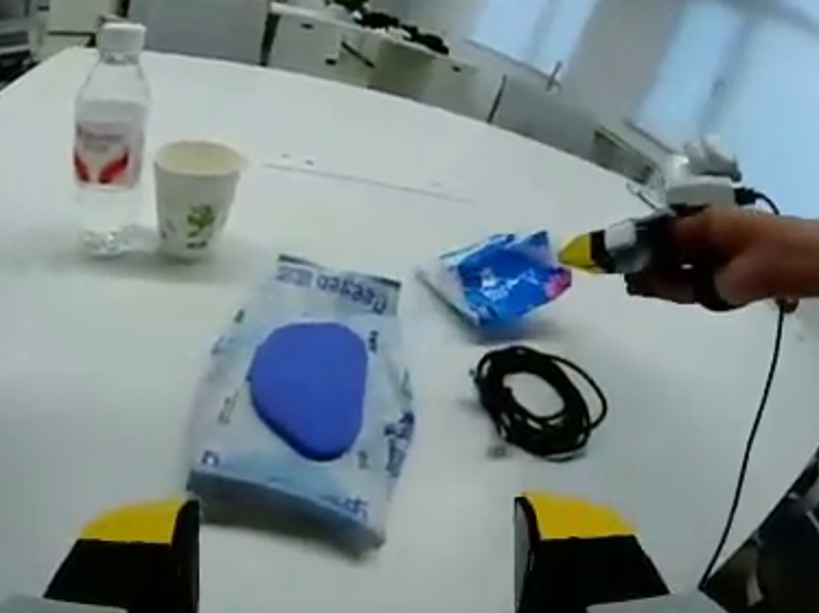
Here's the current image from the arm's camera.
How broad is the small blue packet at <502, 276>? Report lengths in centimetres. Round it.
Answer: 8 centimetres.
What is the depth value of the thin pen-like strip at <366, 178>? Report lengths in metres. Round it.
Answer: 0.60 metres.
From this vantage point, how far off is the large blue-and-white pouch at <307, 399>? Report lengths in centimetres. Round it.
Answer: 27 centimetres.
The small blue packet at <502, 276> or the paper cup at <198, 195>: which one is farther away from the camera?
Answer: The small blue packet.
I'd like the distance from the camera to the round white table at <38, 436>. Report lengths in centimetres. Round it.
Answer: 20 centimetres.
